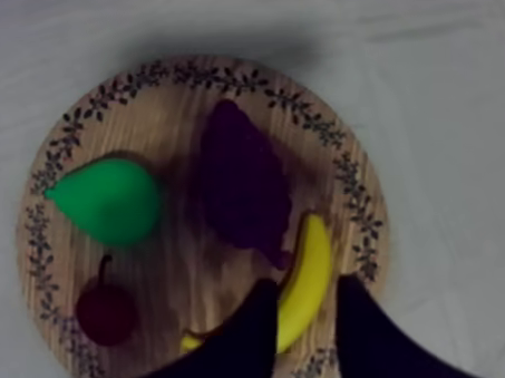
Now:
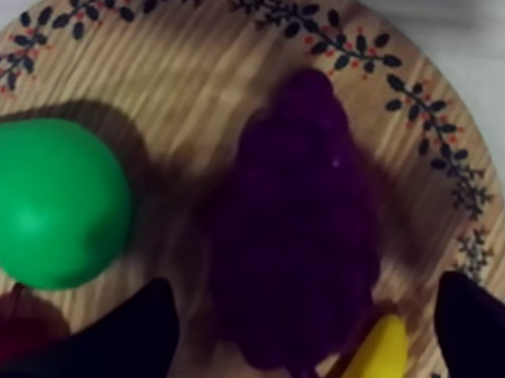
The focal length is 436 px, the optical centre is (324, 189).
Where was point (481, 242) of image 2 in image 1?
[348, 160]
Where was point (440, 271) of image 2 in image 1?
[330, 183]
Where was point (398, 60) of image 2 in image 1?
[266, 80]
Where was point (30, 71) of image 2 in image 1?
[78, 145]
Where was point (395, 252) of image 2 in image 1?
[301, 180]
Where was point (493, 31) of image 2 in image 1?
[316, 45]
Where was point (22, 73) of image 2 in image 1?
[74, 146]
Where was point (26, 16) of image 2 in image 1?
[66, 115]
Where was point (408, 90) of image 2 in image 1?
[277, 94]
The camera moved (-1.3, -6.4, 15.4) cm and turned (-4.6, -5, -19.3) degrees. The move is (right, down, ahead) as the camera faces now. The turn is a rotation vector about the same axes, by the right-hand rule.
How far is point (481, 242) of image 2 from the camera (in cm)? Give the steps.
Same point in image 1: (348, 160)
Lens distortion: too large to triangulate
Depth ≈ 19.5 cm
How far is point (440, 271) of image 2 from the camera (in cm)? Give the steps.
Same point in image 1: (330, 183)
Lens distortion: too large to triangulate
Depth ≈ 19.4 cm
